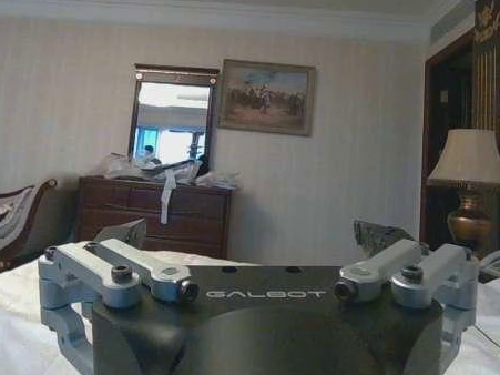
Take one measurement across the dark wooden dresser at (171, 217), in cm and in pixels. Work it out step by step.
True size ≈ 115.4 cm
Edge pixels: (77, 209), (227, 223)
Size in the image = √((227 − 77)² + (223 − 209)²) = 151 px
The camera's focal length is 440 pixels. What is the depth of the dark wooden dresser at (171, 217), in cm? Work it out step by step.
Depth = focal length × true size ÷ size in the image = 440 × 115.4 ÷ 151 = 336.3 cm
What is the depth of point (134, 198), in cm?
329.6
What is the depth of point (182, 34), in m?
3.957
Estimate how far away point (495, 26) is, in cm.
264.1
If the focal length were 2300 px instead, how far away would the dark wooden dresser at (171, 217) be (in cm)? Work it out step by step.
Depth = focal length × true size ÷ size in the image = 2300 × 115.4 ÷ 151 = 1757.7 cm
